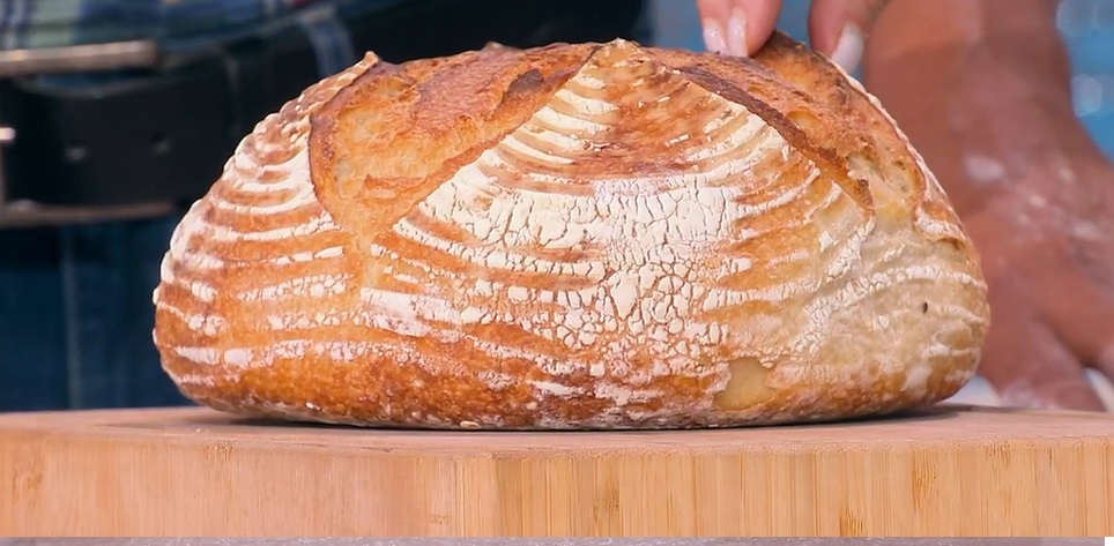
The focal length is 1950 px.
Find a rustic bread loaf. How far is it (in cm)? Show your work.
Position in the image: (576, 248)
Opposite edges: (165, 260), (968, 242)
Size in pixels = √((968 − 165)² + (260 − 242)²) = 803 px
Actual size ≈ 23.5 cm
Distance from the camera = focal length × actual size / size in pixels = 1950 × 23.5 / 803 = 57.1 cm
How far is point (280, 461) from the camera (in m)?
0.510
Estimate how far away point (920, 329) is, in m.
0.588
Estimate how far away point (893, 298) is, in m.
0.584
